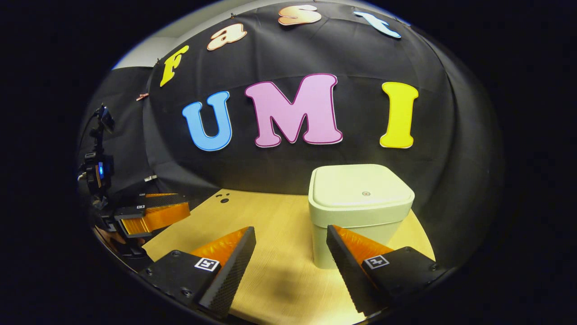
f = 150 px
Question: Depth estimate for the garbage bin @ 360,212, please. Report lengths in centimetres.
Answer: 19.3

Question: Find the depth of the spot at 289,99. Report lengths in centimetres.
Answer: 47.1

Question: How far away does the spot at 320,169 sit from the point where this was shot? Report lengths in centimetres.
Answer: 36.0

Question: How much distance lies between the garbage bin @ 360,212 and the spot at 258,60, point to point? Report lengths in centimetres.
Answer: 64.1

Question: Pick the nearer of the spot at 258,60 and the spot at 368,76.
Answer: spot at 368,76

Question: the camera and the spot at 336,155 less than 90 centimetres apart?
Answer: yes

Question: Tell me how far it is between the spot at 304,75 and the spot at 336,155. Report lengths in centimetres.
Answer: 36.6

